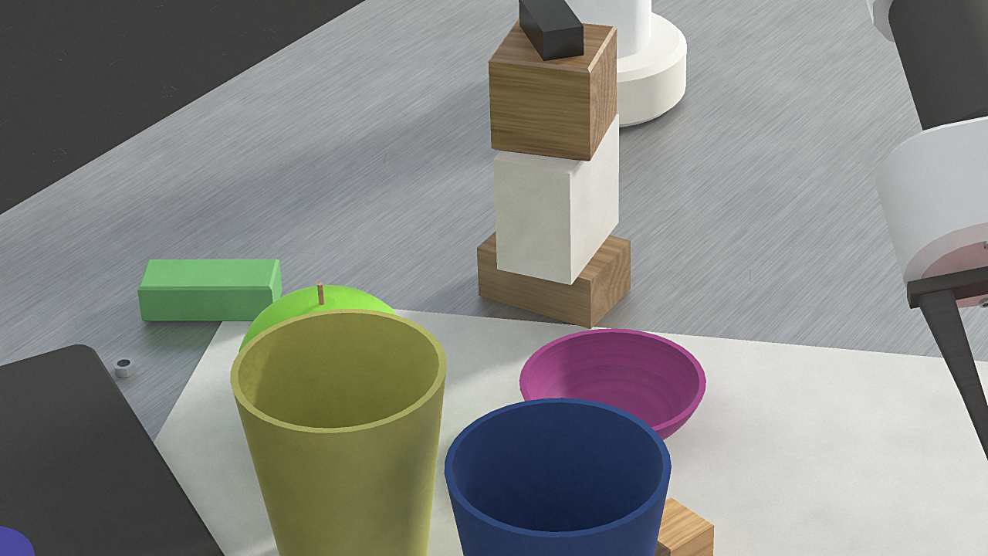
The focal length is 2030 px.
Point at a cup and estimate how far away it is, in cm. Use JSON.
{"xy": [344, 467], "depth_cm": 76.6}
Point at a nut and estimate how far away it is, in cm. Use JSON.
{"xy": [124, 367], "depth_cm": 96.2}
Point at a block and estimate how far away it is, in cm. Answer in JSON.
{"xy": [552, 28], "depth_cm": 92.0}
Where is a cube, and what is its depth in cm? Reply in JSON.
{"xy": [553, 96], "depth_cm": 92.9}
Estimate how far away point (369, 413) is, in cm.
84.2
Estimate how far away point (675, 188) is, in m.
1.10
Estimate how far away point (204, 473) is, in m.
0.90
